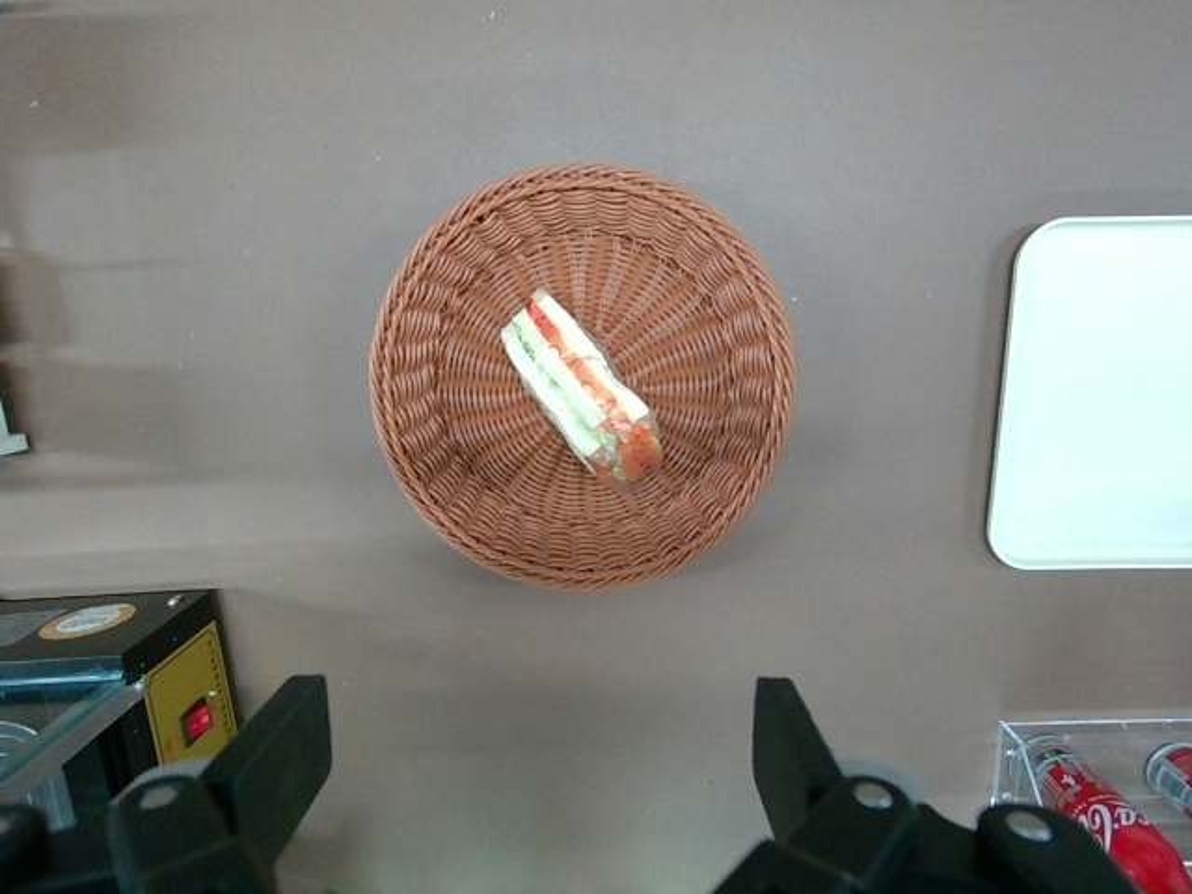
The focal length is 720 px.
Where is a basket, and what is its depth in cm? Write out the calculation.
Pixel: (431, 336)
Opposite edges: (416, 506), (749, 246)
Apparent span = sqrt((749 - 416)**2 + (506 - 246)**2) = 422 px
Real span ~ 29.1 cm
Distance from the camera = focal length * real span / apparent span = 720 * 29.1 / 422 = 49.6 cm
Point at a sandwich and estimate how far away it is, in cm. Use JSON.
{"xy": [582, 386], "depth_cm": 44.9}
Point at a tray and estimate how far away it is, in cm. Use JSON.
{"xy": [1099, 392], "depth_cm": 54.2}
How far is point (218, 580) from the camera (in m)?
0.59
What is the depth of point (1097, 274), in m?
0.52
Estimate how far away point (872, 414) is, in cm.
55.1
